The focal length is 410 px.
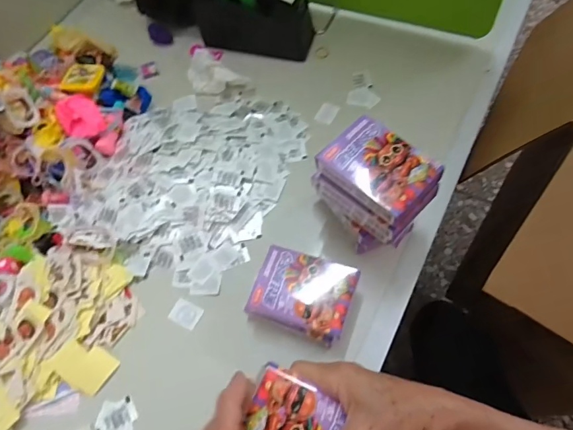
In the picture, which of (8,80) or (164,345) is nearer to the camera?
(164,345)

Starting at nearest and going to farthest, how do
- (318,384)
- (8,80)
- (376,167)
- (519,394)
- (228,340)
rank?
(318,384), (376,167), (228,340), (8,80), (519,394)

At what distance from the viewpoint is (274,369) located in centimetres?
31.1

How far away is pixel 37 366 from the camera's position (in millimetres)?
403

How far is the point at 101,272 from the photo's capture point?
0.447m

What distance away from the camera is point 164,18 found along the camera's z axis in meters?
0.619

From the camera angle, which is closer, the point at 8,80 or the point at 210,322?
the point at 210,322

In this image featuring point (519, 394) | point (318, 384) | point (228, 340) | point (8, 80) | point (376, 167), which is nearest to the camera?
point (318, 384)

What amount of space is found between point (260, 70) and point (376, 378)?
0.440m

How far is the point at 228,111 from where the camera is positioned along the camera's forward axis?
1.756 ft

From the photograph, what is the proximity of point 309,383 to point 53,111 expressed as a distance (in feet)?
1.387

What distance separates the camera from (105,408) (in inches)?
15.51

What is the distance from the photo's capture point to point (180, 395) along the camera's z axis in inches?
15.47

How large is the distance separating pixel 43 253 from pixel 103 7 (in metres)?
0.406

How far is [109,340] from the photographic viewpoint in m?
0.422

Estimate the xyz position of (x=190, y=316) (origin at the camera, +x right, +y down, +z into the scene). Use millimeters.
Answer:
(-97, 106, 428)

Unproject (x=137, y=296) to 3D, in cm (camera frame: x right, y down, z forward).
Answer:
(-15.5, 8.7, 44.3)

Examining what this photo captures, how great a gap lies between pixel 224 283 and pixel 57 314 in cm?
16.2

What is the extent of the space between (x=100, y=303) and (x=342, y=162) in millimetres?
285

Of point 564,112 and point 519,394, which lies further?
point 519,394

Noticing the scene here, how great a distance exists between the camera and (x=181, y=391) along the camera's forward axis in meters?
0.395

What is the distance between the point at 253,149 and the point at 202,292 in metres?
0.180

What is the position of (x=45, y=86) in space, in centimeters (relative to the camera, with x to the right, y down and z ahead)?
(-29.9, -15.9, 55.0)
